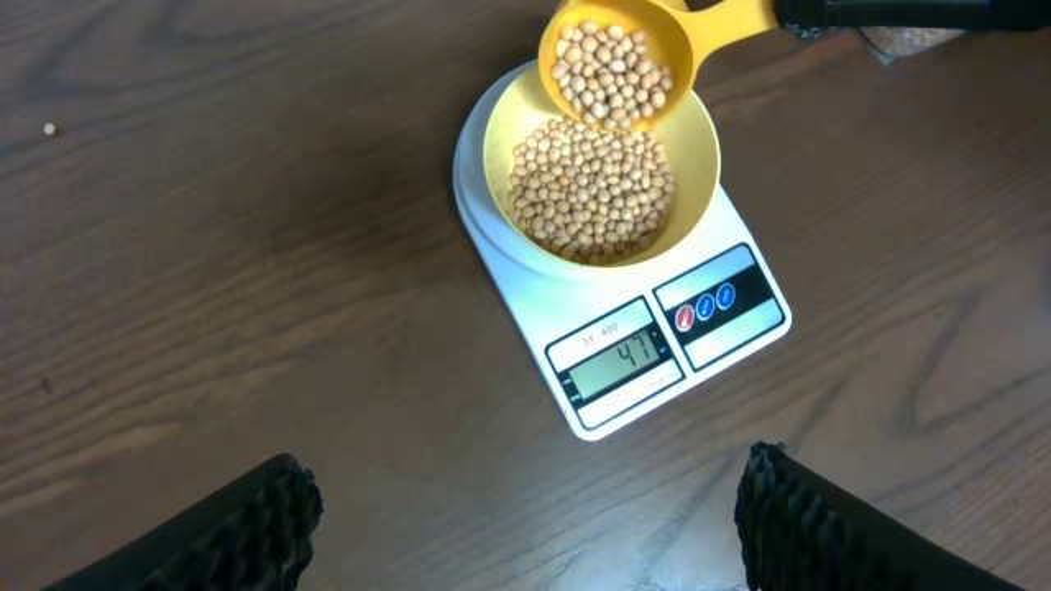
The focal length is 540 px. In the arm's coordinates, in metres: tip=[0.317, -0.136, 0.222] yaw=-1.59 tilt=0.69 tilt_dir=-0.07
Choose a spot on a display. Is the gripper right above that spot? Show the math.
Display: pixel (621, 357)
Spot straight below the gripper: (510, 441)
Gap right in the picture ~ 0.064 m
Gap up in the picture ~ 0.048 m
Picture right, in the arm's axes = (cos(yaw), sin(yaw)) = (cos(-1.59), sin(-1.59)) = (-0.019, -1.000)
Picture up, in the arm's axes = (-sin(yaw), cos(yaw)) = (1.000, -0.019)
Move = gap right * picture right + gap up * picture up = 0.064 * (-0.019, -1.000) + 0.048 * (1.000, -0.019) = (0.047, -0.065) m
Target = tip + move = (0.317, -0.136) + (0.047, -0.065) = (0.364, -0.201) m
Distance to move = sqrt(0.047**2 + (-0.065)**2) = 0.080 m
Lined up (within 0.02 m)? 0.080 >= 0.02, so no
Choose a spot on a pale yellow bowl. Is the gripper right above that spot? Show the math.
Pale yellow bowl: pixel (703, 151)
Spot straight below the gripper: (510, 441)
Gap right in the picture ~ 0.097 m
Gap up in the picture ~ 0.148 m
Picture right, in the arm's axes = (cos(yaw), sin(yaw)) = (cos(-1.59), sin(-1.59)) = (-0.019, -1.000)
Picture up, in the arm's axes = (-sin(yaw), cos(yaw)) = (1.000, -0.019)
Move = gap right * picture right + gap up * picture up = 0.097 * (-0.019, -1.000) + 0.148 * (1.000, -0.019) = (0.146, -0.100) m
Target = tip + move = (0.317, -0.136) + (0.146, -0.100) = (0.463, -0.236) m
Distance to move = sqrt(0.146**2 + (-0.100)**2) = 0.177 m
Lined up (within 0.02 m)? 0.177 >= 0.02, so no
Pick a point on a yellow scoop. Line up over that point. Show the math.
Yellow scoop: pixel (611, 69)
Spot straight below the gripper: (510, 441)
Gap right in the picture ~ 0.040 m
Gap up in the picture ~ 0.158 m
Picture right, in the arm's axes = (cos(yaw), sin(yaw)) = (cos(-1.59), sin(-1.59)) = (-0.019, -1.000)
Picture up, in the arm's axes = (-sin(yaw), cos(yaw)) = (1.000, -0.019)
Move = gap right * picture right + gap up * picture up = 0.040 * (-0.019, -1.000) + 0.158 * (1.000, -0.019) = (0.157, -0.043) m
Target = tip + move = (0.317, -0.136) + (0.157, -0.043) = (0.474, -0.179) m
Distance to move = sqrt(0.157**2 + (-0.043)**2) = 0.163 m
Lined up to begin with (within 0.02 m)? 0.163 >= 0.02, so no
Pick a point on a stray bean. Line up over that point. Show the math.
Stray bean: pixel (48, 127)
Spot straight below the gripper: (510, 441)
Gap right in the picture ~ -0.303 m
Gap up in the picture ~ 0.195 m
Picture right, in the arm's axes = (cos(yaw), sin(yaw)) = (cos(-1.59), sin(-1.59)) = (-0.019, -1.000)
Picture up, in the arm's axes = (-sin(yaw), cos(yaw)) = (1.000, -0.019)
Move = gap right * picture right + gap up * picture up = -0.303 * (-0.019, -1.000) + 0.195 * (1.000, -0.019) = (0.201, 0.299) m
Target = tip + move = (0.317, -0.136) + (0.201, 0.299) = (0.518, 0.163) m
Distance to move = sqrt(0.201**2 + 0.299**2) = 0.360 m
Lined up to begin with (within 0.02 m)? 0.360 >= 0.02, so no
